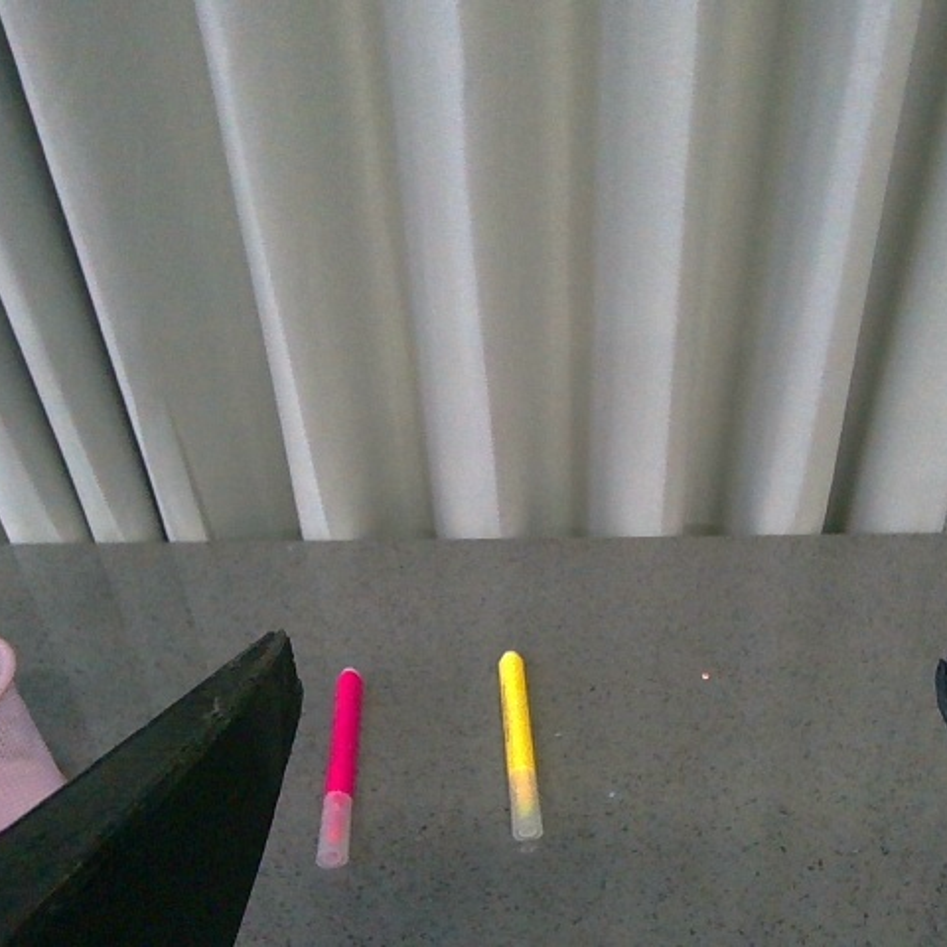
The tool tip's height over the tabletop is 289mm.
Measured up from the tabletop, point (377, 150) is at 305mm.
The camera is 356mm above the tabletop.
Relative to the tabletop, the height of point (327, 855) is 0mm.
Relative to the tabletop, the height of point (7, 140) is 321mm.
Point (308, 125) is 324mm above the tabletop.
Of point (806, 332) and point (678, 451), point (678, 451) is lower.
